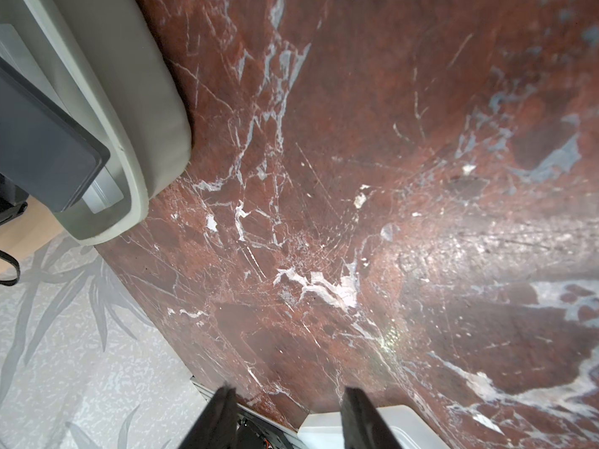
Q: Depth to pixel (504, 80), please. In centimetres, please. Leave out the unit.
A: 9.9
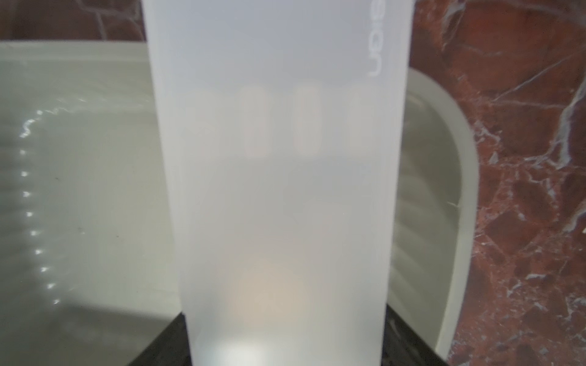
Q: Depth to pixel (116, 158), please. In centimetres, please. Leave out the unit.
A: 17.7
